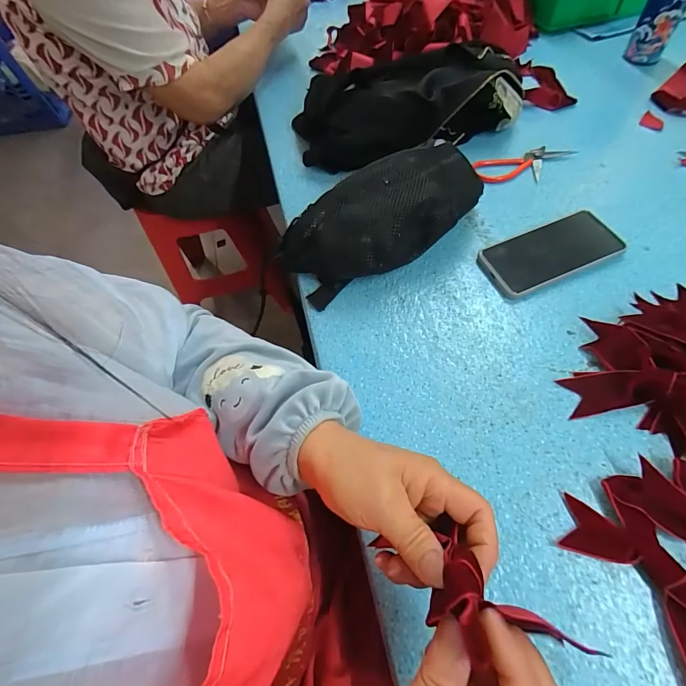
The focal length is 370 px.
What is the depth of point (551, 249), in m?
0.445
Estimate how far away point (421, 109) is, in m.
0.531
